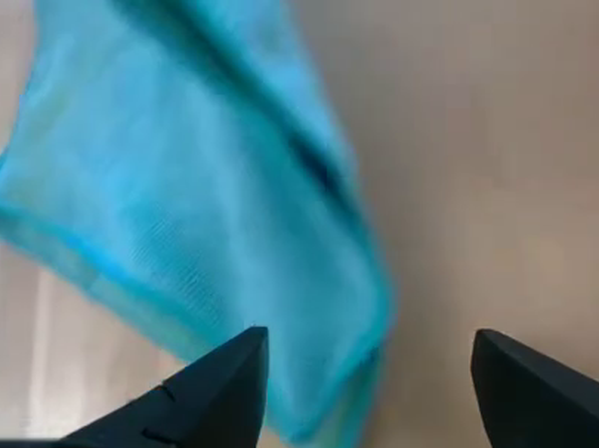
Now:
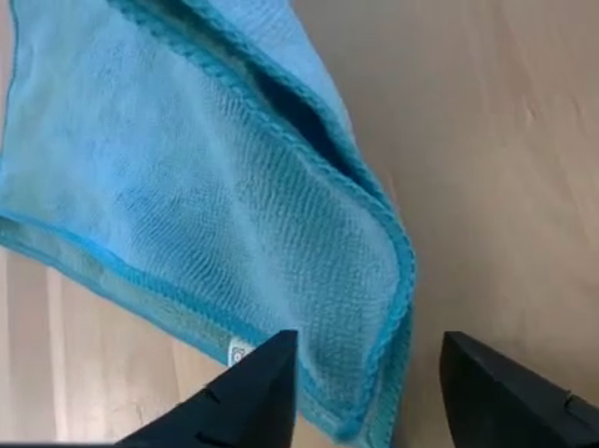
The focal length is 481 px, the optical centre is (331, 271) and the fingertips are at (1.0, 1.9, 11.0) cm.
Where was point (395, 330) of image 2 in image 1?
[368, 357]
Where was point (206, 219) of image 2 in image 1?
[205, 243]
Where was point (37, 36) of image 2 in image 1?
[59, 48]
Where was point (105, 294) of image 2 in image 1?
[97, 298]
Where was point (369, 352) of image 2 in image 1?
[340, 379]
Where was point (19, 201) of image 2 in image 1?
[23, 198]
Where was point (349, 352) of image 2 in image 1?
[322, 377]
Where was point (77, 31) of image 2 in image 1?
[100, 50]
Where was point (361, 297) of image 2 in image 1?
[339, 327]
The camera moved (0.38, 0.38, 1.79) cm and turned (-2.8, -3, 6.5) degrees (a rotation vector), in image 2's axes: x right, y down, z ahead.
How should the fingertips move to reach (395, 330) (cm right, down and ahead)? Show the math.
Same point in image 1: (368, 357)
Lens distortion: small
Without the rotation = (368, 357) rotated by (2.8, 3, -6.5) degrees = (401, 327)
Disparity in x = 401 − 395 = 6 px, too small to triangulate
Depth by eye ≈ 11.5 cm
Right of the camera = (x − centre x) × depth / focal length = (395 − 331) × 11.5 / 481 = 1.5 cm
Down from the camera = (y − centre y) × depth / focal length = (330 − 271) × 11.5 / 481 = 1.4 cm
From the fingertips = (right, down, depth) − fingertips = (1.5, 1.4, 11.5) − (1.0, 1.9, 11.0) = (0.5, -0.5, 0.5) cm
Between the fingers? maybe
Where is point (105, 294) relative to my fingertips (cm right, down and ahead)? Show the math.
Same point in image 1: (97, 298)
Lens distortion: small
Without the rotation = (97, 298) rotated by (2.8, 3, -6.5) degrees = (131, 298)
Disparity in x = 131 − 105 = 26 px
Pixels from centre = 131 − 331 = -200 px
Depth = (focal length × move right − pixels from centre × move ahead) / disparity = (481 × 0.38 − (-200) × 1.79) / 26 = (182.78 − (-358)) / 26 = 540.78 / 26 = 20.8 cm
Right of the camera = (x − centre x) × depth / focal length = (105 − 331) × 20.8 / 481 = -9.8 cm
Down from the camera = (y − centre y) × depth / focal length = (294 − 271) × 20.8 / 481 = 1.0 cm
From the fingertips = (right, down, depth) − fingertips = (-9.8, 1.0, 20.8) − (1.0, 1.9, 11.0) = (-10.8, -0.9, 9.8) cm
Between the fingers? no
